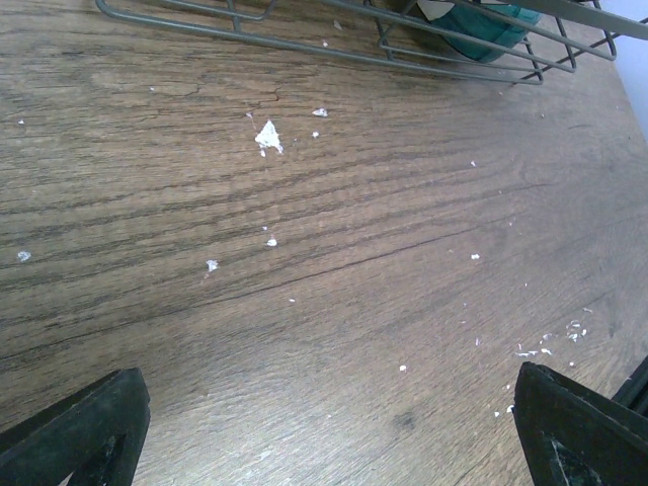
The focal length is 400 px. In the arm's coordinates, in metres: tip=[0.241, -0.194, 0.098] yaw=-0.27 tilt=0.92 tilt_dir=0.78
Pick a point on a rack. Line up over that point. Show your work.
Rack: at (408, 43)
Going straight down, the gripper lands at: (215, 387)
Offset right in the image ≈ 0.127 m
Offset up in the image ≈ 0.248 m
Image right, in the arm's axes = (cos(yaw), sin(yaw)) = (cos(-0.27), sin(-0.27)) = (0.964, -0.267)
Image up, in the arm's axes = (-sin(yaw), cos(yaw)) = (0.267, 0.964)
Move = offset right × image right + offset up × image up = 0.127 × (0.964, -0.267) + 0.248 × (0.267, 0.964) = (0.189, 0.205) m
New position = tip + move = (0.241, -0.194) + (0.189, 0.205) = (0.430, 0.011) m
Length of the move = √(0.189² + 0.205²) = 0.279 m
Lined up before moving (within 0.02 m)? 0.279 ≥ 0.02, so no
